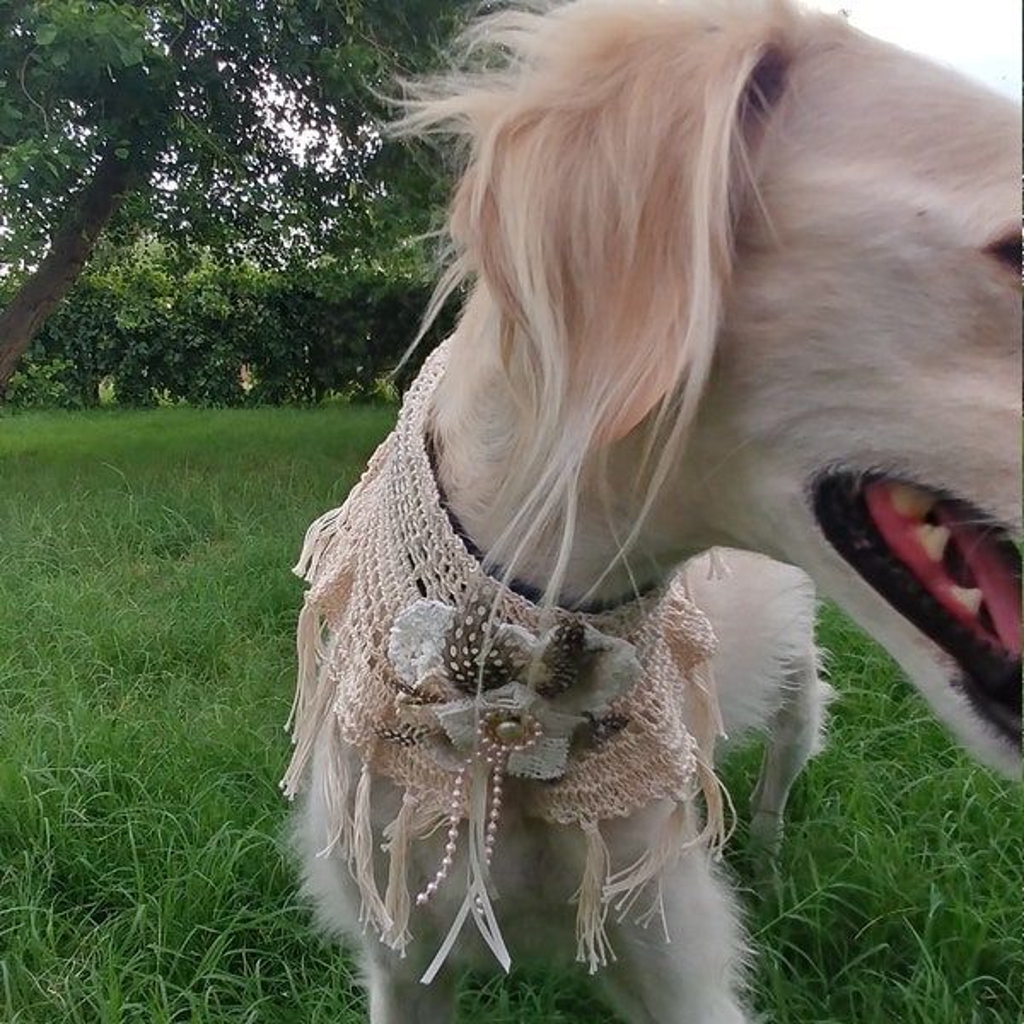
Q: In this picture, how far from the camera is the decorative brooch near (500, 704) (centimetres)? Use a full sentence.
A: The picture puts the decorative brooch near (500, 704) at a depth of 96.7 centimetres.
Q: From the crocheted collar near (487, 705), how far is the decorative brooch near (500, 704) (centimetres)? Use a full sentence.
A: As the crow flies, the crocheted collar near (487, 705) to the decorative brooch near (500, 704) is 0.7 centimetres.
Q: how far between the spot at (753, 599) and the spot at (553, 87)
Use centimetres. Use a full sentence.
A: The vector from the spot at (753, 599) to the spot at (553, 87) has a length of 64.6 centimetres.
Q: Please tell me the depth of the spot at (553, 87) as seen from the camera. Use centimetres. Use a full sentence.
A: The scene depth at the spot at (553, 87) is 83.6 centimetres.
Q: Does the spot at (635, 2) appear closer to the camera than the spot at (659, 750) in this picture?
A: yes
Q: Camera-to-crocheted collar near (487, 705) range (centimetres)? Use a full sentence.
A: From where the picture was taken, the crocheted collar near (487, 705) is about 96.7 centimetres away.
